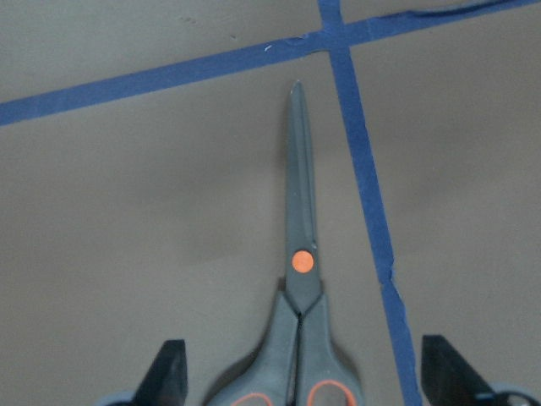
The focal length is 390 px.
Lengthwise, the blade at 303,285 comes in at around 0.10m.
The blade at 303,285 lies at roughly 0.18m from the camera.
